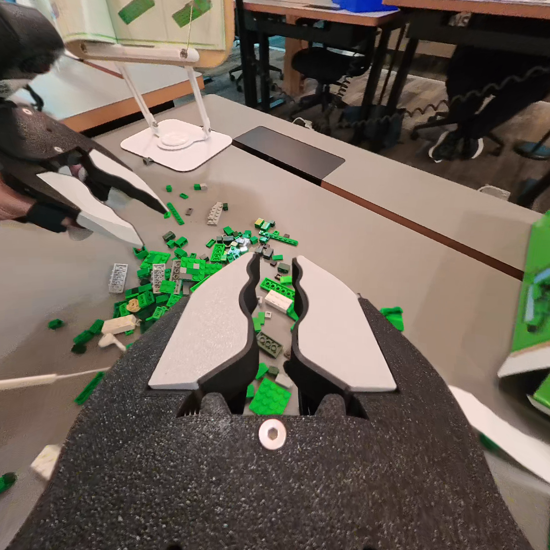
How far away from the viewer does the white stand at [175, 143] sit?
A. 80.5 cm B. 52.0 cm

B

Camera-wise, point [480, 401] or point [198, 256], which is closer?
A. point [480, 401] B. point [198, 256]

A

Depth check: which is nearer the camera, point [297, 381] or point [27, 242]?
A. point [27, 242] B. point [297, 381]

B

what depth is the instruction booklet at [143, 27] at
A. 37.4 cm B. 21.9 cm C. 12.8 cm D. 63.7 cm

A

